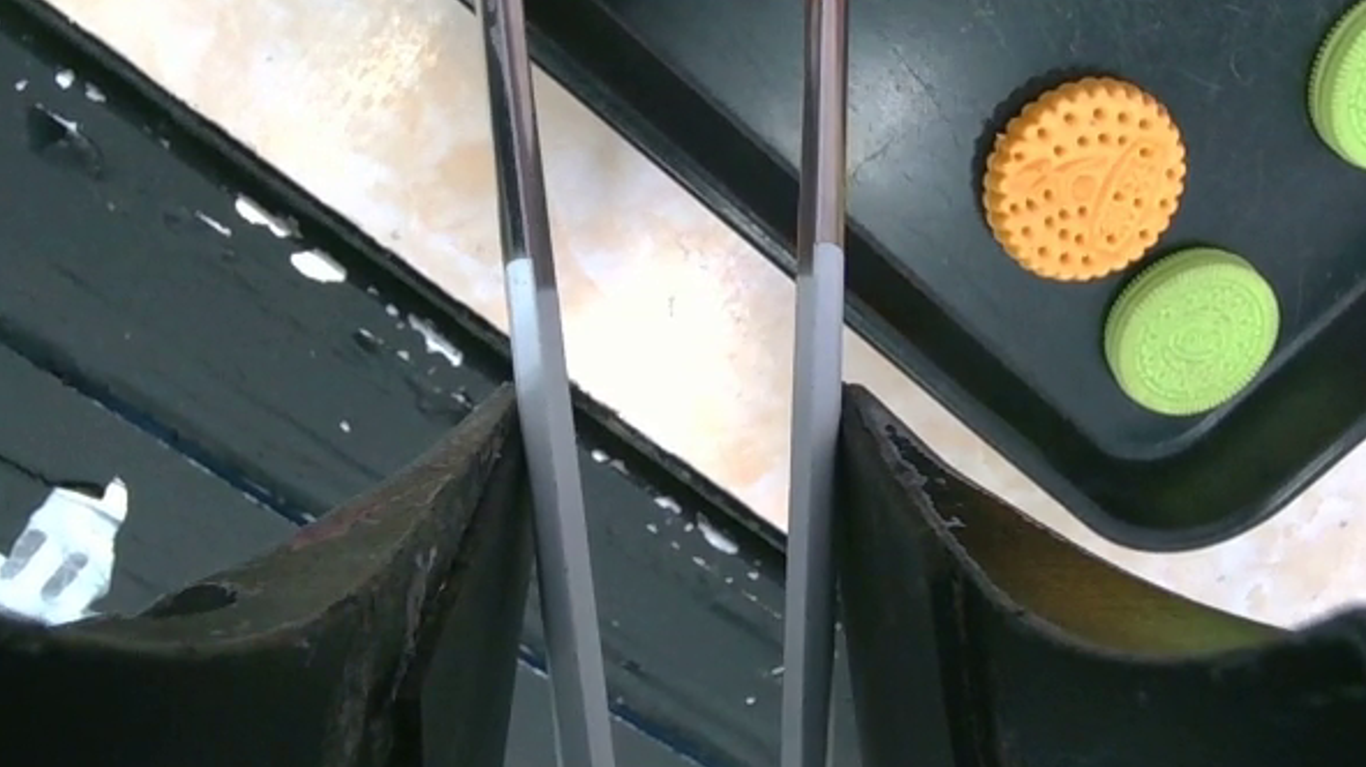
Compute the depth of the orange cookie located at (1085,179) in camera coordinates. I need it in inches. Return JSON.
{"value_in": 9.2}

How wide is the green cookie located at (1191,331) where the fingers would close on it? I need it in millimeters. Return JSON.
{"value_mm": 44}

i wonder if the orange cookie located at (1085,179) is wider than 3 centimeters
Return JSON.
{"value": true}

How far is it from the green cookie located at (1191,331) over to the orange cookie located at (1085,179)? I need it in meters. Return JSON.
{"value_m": 0.057}

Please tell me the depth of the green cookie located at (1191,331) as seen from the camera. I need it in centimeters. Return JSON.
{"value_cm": 25.7}

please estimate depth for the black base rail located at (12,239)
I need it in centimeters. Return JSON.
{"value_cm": 21.9}

